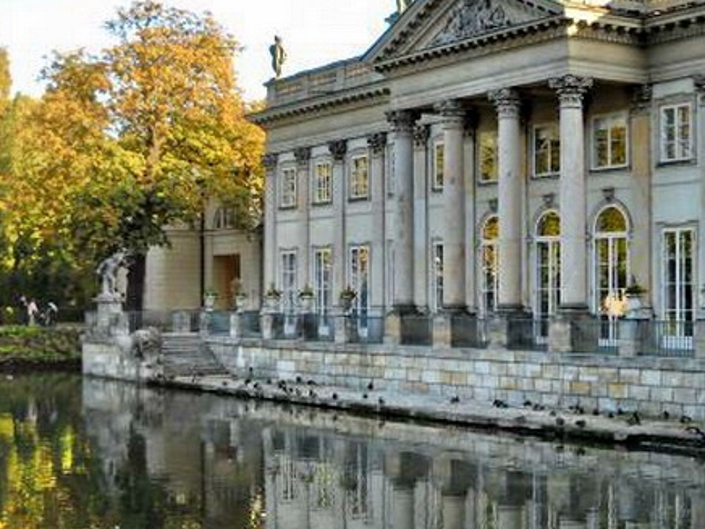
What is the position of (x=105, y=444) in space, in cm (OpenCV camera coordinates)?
(-448, 326, 2316)

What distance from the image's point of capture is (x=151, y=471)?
19.5 meters

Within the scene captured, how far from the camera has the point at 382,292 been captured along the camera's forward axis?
37.7 metres

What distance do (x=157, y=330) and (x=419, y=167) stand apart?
998cm

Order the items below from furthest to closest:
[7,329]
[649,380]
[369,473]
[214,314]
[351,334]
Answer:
[7,329], [214,314], [351,334], [649,380], [369,473]

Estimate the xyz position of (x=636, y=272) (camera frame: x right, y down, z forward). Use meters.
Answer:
(6.44, 0.18, 28.54)

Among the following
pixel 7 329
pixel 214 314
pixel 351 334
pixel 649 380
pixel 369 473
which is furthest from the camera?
pixel 7 329

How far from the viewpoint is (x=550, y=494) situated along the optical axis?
16.3 m

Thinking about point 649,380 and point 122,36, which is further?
point 122,36

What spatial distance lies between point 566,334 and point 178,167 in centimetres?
2186

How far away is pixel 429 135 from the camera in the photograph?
35.3 meters

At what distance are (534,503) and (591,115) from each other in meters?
15.8

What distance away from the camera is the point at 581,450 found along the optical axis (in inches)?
822

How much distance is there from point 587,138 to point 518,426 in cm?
873

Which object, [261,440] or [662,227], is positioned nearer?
[261,440]

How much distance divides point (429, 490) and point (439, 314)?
12.9m

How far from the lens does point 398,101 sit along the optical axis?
3254 cm

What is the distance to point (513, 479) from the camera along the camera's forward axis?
1767 cm

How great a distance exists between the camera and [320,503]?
16180 millimetres

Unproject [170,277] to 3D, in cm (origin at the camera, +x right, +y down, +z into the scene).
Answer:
(-745, 53, 5215)

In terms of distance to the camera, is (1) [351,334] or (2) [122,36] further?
(2) [122,36]

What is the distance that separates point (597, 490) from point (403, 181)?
16804 mm

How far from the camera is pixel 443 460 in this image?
20.0 meters
